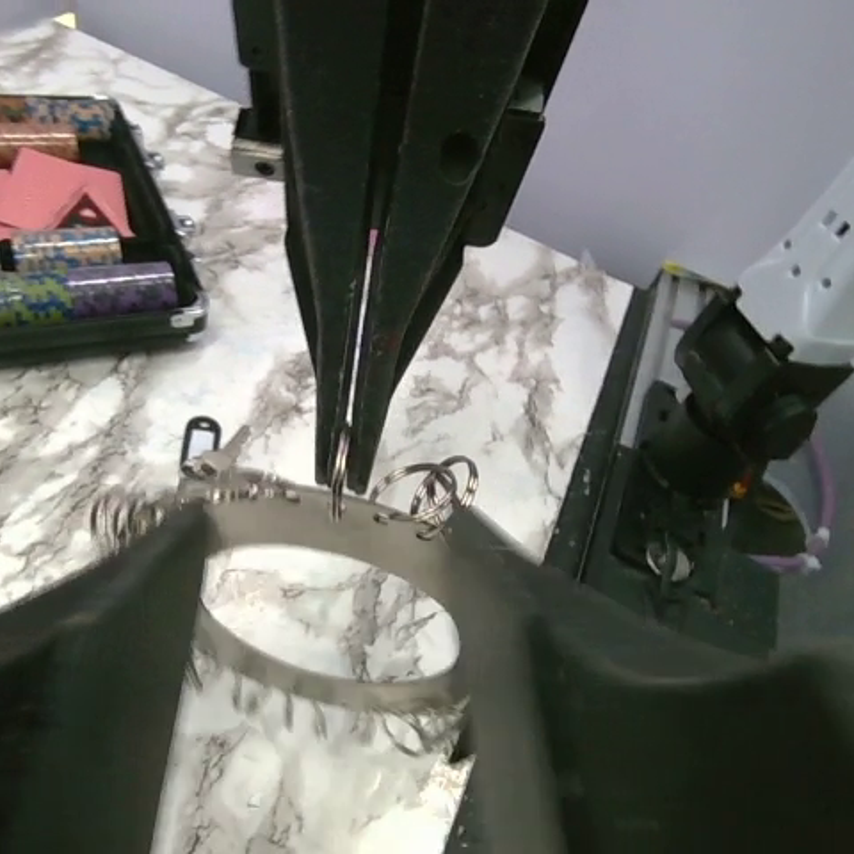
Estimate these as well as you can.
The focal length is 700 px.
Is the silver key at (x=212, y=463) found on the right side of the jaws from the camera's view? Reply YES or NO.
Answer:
NO
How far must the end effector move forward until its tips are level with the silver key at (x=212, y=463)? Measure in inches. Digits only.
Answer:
7.0
